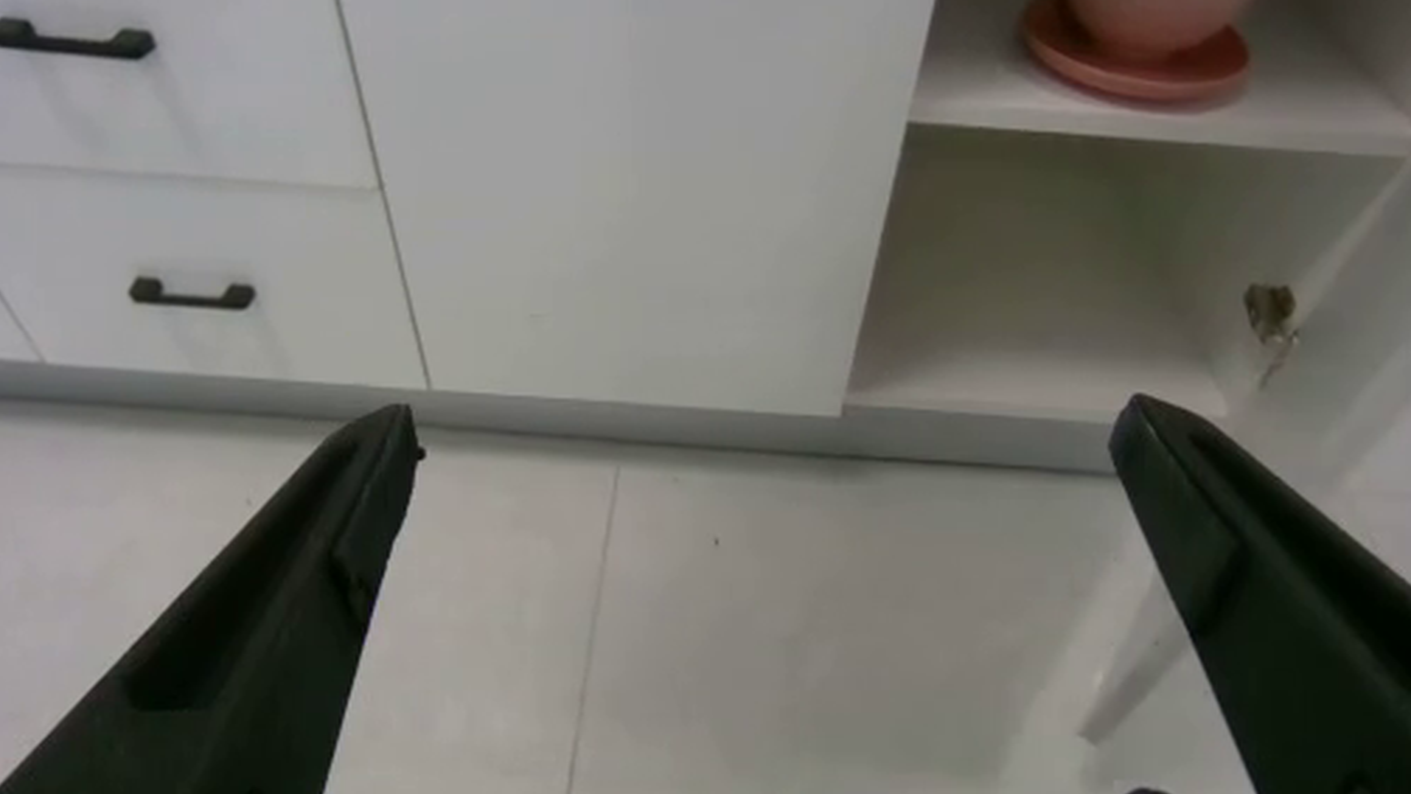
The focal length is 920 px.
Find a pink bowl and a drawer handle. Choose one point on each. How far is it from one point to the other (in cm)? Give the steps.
Pink bowl: pixel (1148, 12), depth ≈ 63.8 cm
Drawer handle: pixel (15, 32), depth ≈ 58.0 cm
Difference across the image ≈ 75.3 cm
Depth difference = 63.8 - 58.0 = 5.8 cm
Distance = sqrt(difference across the image^2 + depth difference^2) = sqrt(75.3^2 + 5.8^2) = 75.5 cm
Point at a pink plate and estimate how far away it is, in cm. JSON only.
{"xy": [1199, 74], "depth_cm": 64.9}
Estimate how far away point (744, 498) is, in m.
0.89
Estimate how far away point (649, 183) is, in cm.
65.0
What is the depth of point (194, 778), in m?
0.07
